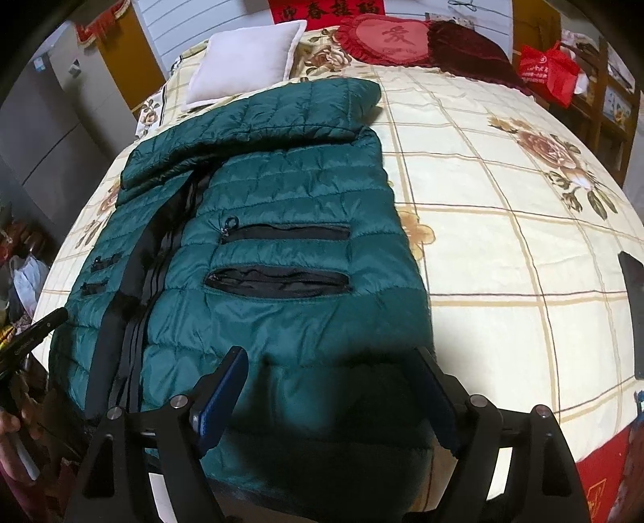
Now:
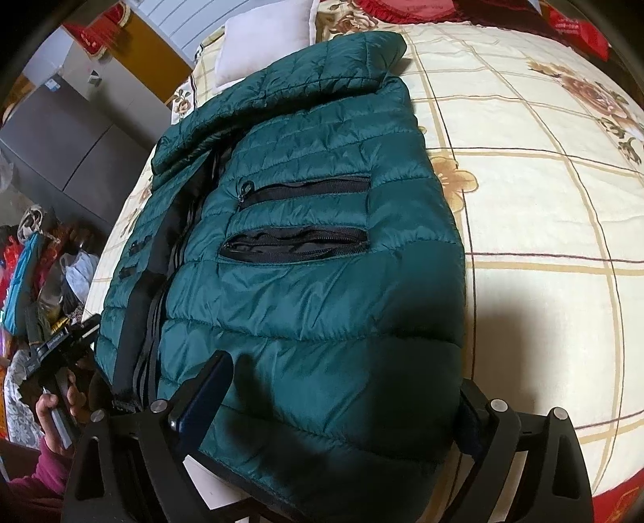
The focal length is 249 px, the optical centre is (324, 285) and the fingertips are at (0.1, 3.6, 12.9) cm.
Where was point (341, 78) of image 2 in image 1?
[325, 126]
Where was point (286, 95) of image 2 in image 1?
[271, 134]
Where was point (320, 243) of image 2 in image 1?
[308, 284]
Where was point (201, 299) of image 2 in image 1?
[189, 327]
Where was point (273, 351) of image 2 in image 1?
[276, 375]
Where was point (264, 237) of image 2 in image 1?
[253, 274]
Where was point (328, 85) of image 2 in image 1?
[311, 130]
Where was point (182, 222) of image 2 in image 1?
[156, 246]
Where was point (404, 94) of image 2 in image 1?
[378, 149]
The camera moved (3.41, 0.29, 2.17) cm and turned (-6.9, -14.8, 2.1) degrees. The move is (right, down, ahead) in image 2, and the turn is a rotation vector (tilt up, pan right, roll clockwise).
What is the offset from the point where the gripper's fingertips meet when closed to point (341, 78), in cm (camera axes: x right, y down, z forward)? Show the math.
Same point in image 1: (325, 126)
Lens distortion: too large to triangulate
Estimated depth ~ 18.6 cm
Right of the camera ~ 1.8 cm
Down from the camera ~ -21.0 cm
Offset = (right, down, depth) - fingertips = (1.8, -21.0, 18.6) - (0.1, 3.6, 12.9) = (1.7, -24.6, 5.7) cm
Is that point where the fingertips would close? no
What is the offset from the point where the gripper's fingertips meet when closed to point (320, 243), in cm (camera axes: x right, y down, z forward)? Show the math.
Same point in image 1: (308, 284)
Lens distortion: small
With the camera's turn undone = (308, 284) rotated by (6.9, 14.8, -2.1) degrees = (373, 253)
Disparity in x = 373 - 320 = 53 px
Pixels from centre = 373 - 324 = 49 px
Depth = (focal length * move right - pixels from centre * move ahead) / disparity = (249 * 3.41 - 49 * 2.17) / 53 = (849.09 - 106.33) / 53 = 742.76 / 53 = 14.0 cm
Right of the camera = (x - centre x) * depth / focal length = (320 - 324) * 14.0 / 249 = -0.2 cm
Down from the camera = (y - centre y) * depth / focal length = (243 - 285) * 14.0 / 249 = -2.4 cm
Offset = (right, down, depth) - fingertips = (-0.2, -2.4, 14.0) - (0.1, 3.6, 12.9) = (-0.3, -6.0, 1.1) cm
Is that point where the fingertips would close? no
